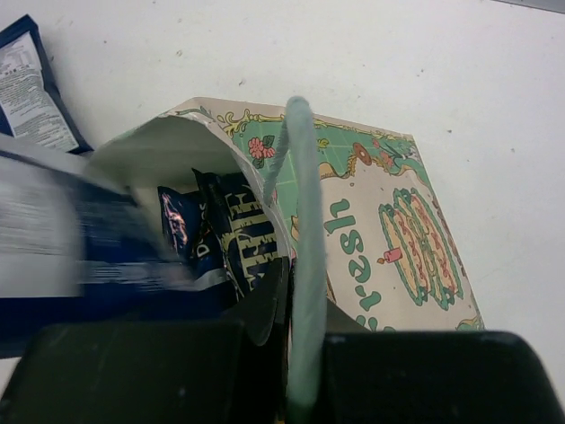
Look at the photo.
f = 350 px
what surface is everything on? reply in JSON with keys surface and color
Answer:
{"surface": "flat, lightly speckled surface", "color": "white"}
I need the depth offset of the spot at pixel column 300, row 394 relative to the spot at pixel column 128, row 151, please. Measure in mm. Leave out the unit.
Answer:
-151
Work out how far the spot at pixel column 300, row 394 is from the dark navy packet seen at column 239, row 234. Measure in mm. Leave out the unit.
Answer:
200
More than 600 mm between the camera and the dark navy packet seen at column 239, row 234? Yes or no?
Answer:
no
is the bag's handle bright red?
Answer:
No, it's pale green.
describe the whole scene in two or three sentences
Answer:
A patterned paper bag with a pale green handle lies open on a white surface, with dark packets inside it. A blurry navy and white item is close to the camera at the left, and another navy packet with a white label sits at the upper left. Black gripper parts show along the bottom edge.
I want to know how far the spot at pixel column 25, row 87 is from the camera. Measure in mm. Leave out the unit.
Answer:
396
